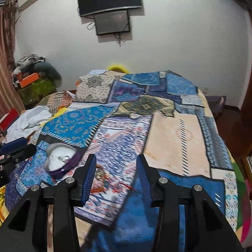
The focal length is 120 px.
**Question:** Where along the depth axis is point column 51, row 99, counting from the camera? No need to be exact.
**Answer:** It's about 100 centimeters away.

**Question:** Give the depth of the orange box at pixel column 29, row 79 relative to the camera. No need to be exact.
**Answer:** That's 107 centimeters.

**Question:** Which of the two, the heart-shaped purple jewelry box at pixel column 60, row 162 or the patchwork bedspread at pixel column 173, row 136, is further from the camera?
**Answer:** Looks like the patchwork bedspread.

